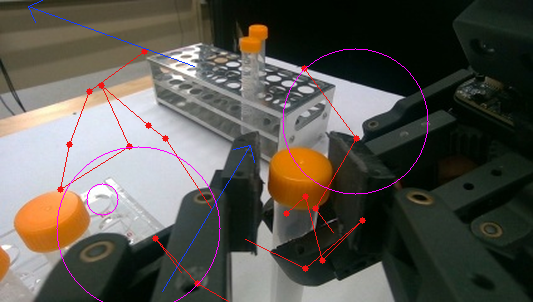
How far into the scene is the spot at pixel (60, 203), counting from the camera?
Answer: 10.1cm, roughly.
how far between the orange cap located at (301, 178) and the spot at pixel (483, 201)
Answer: Roughly 5.9cm.
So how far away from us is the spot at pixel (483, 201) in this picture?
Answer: Roughly 8.6cm from the viewpoint.
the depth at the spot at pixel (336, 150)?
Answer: Depth: 9.6cm.
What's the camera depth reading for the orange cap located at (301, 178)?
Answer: It's 8.7cm away.
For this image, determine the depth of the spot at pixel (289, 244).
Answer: About 10.0cm from the camera.
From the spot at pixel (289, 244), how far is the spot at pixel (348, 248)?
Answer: They're about 2.1cm apart.
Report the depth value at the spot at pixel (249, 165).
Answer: The depth is 8.1cm.
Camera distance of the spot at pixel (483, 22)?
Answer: The camera is 10.5cm from the spot at pixel (483, 22).
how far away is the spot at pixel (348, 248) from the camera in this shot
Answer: I'd estimate 9.4cm.
